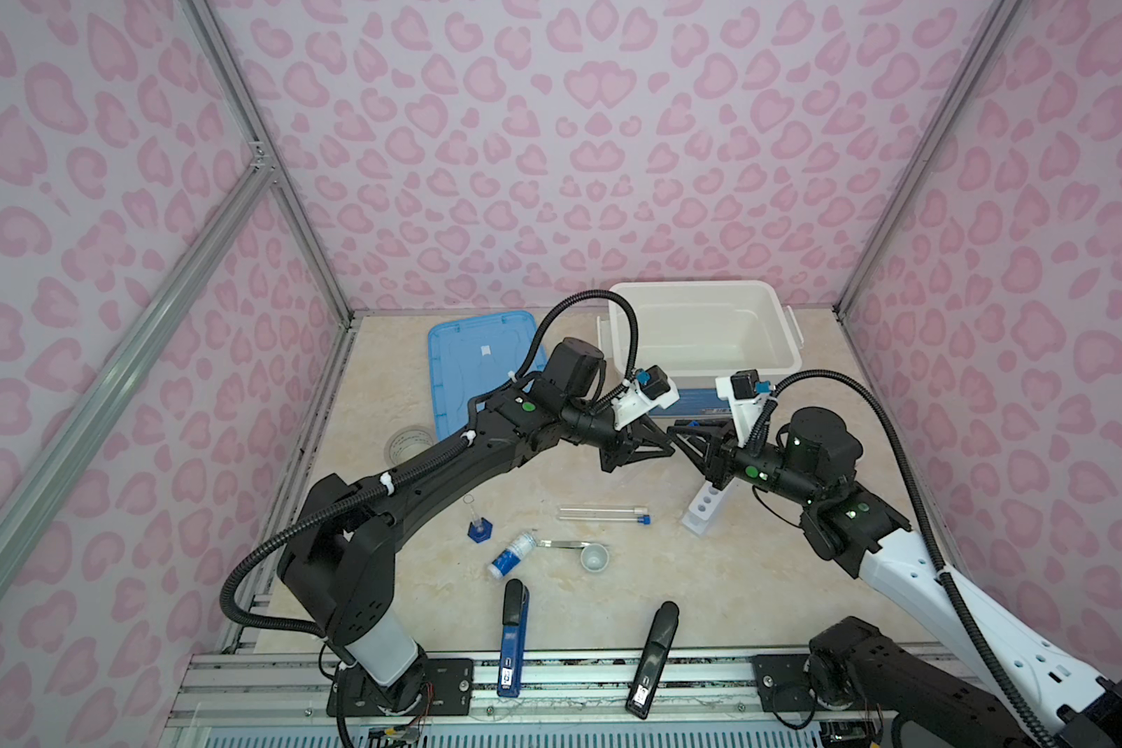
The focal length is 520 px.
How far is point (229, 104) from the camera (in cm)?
85.8
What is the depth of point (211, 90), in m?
0.826
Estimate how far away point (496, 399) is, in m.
0.612
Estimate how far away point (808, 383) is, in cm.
63.9
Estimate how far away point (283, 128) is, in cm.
92.9
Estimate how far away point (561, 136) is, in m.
0.954
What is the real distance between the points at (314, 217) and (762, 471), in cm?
95.9
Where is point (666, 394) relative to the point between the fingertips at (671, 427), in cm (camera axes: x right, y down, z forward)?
-2.0, -5.1, -7.2
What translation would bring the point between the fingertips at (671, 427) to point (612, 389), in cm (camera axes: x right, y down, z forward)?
-9.0, -5.9, -8.4
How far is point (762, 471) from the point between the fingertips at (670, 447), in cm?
13.6
